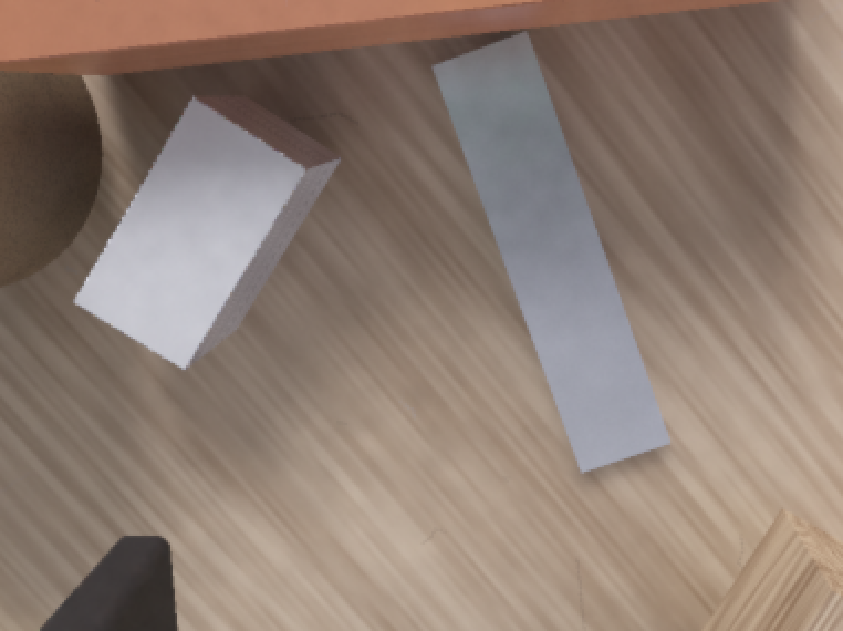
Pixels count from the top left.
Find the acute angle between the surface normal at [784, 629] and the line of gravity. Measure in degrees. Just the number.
90
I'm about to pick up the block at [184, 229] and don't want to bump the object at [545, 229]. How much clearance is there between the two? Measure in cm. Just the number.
4
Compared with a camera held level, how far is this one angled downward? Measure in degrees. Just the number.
75
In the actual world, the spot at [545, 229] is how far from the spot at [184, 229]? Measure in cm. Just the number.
11
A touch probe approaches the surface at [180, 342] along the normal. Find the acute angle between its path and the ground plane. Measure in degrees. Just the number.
90
